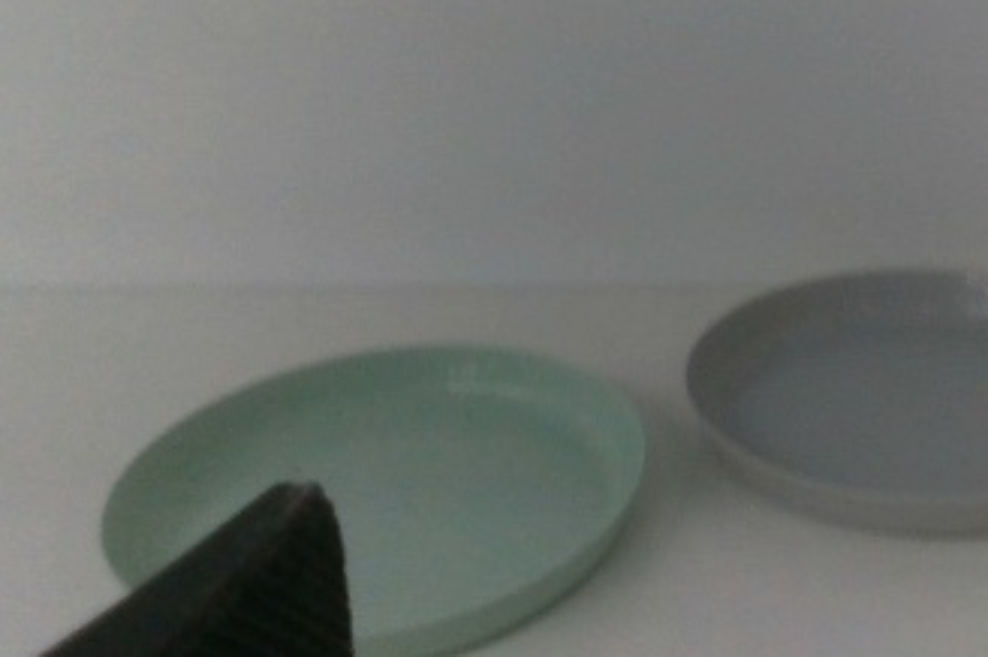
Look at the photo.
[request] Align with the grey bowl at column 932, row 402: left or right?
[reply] It's right for the grey bowl at column 932, row 402.
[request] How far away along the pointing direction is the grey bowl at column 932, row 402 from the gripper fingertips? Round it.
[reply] 39 centimeters or so.
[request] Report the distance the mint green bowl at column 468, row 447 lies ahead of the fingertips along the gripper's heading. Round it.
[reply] 36 centimeters forward.
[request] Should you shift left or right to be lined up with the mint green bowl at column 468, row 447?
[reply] Confirmed: left.
